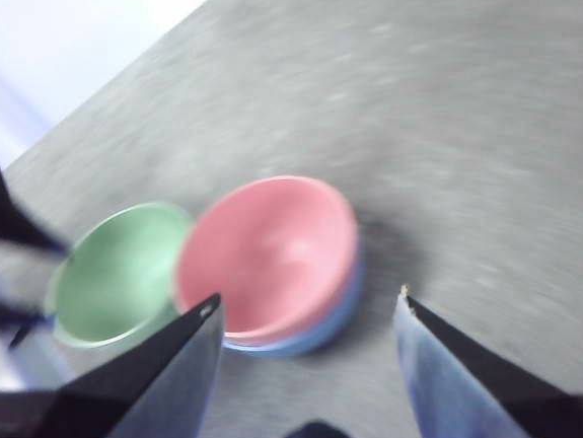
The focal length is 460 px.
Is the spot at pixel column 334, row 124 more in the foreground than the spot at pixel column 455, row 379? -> no
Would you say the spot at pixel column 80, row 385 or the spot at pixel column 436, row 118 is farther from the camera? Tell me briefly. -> The spot at pixel column 436, row 118 is farther.
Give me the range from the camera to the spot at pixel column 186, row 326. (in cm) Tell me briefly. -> Around 10.6cm.
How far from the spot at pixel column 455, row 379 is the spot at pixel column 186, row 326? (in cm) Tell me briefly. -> Best guess: 5.9cm.
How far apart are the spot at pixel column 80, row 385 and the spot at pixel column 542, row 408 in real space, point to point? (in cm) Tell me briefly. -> It's about 7.5cm.
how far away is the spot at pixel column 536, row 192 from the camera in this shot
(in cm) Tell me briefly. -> That's 40.0cm.
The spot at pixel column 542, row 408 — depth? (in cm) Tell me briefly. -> 6.5cm or so.
